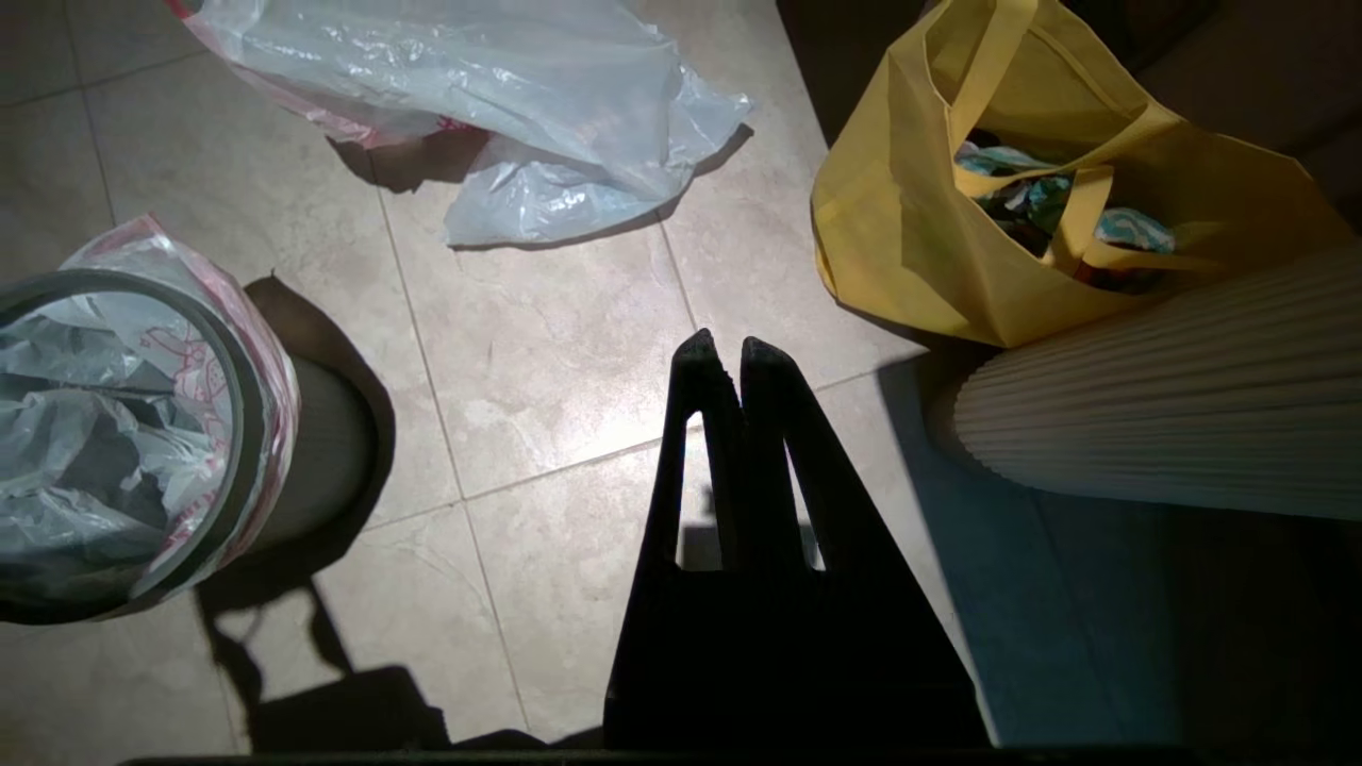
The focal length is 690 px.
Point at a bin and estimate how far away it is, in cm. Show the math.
Position in the image: (243, 404)
Edge pixels: (67, 263), (211, 572)
Span in pixels = sqrt((211 - 67)**2 + (572 - 263)**2) = 341 px
True span ~ 24.9 cm
Depth = focal length * true span / span in pixels = 690 * 24.9 / 341 = 50.4 cm
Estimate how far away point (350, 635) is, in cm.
74.2
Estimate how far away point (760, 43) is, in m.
0.81
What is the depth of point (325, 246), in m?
0.79
